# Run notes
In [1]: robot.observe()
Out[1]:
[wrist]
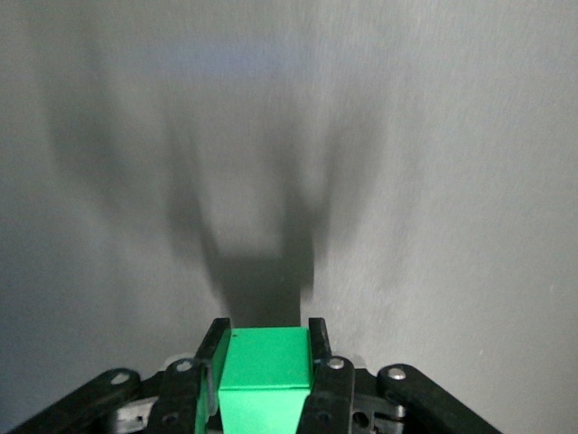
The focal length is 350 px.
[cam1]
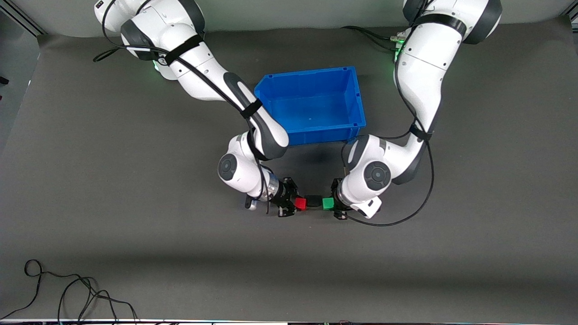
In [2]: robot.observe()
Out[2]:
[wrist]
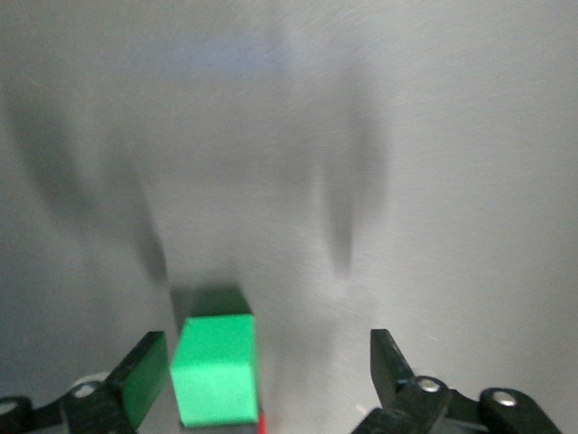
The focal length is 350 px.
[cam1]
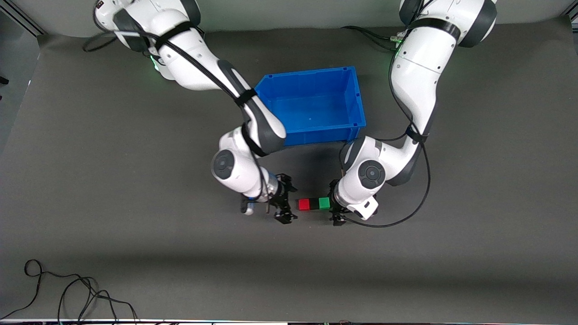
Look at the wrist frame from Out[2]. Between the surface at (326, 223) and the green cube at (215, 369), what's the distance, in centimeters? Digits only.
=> 7.5
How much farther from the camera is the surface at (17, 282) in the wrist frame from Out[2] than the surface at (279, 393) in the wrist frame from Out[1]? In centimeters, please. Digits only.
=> 4.4
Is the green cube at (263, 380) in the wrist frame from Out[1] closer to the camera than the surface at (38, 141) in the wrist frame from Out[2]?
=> yes
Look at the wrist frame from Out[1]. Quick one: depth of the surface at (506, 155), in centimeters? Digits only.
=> 14.1
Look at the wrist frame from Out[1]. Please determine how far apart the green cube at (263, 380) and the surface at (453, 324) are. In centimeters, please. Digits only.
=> 10.0
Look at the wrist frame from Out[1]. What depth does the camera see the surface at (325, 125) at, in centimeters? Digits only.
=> 13.9
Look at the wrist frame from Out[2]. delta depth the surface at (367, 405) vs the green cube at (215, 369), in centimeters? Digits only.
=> 5.7
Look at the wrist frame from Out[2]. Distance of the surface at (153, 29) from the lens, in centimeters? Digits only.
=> 13.0
